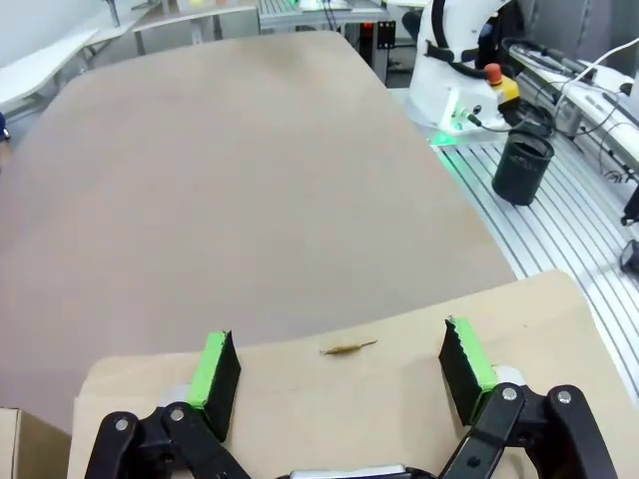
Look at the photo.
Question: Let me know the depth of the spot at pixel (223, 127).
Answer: 40.6 cm

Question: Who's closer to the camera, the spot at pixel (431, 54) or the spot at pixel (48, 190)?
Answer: The spot at pixel (48, 190)

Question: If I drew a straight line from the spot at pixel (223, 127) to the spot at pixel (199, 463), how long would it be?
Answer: 39.5 cm

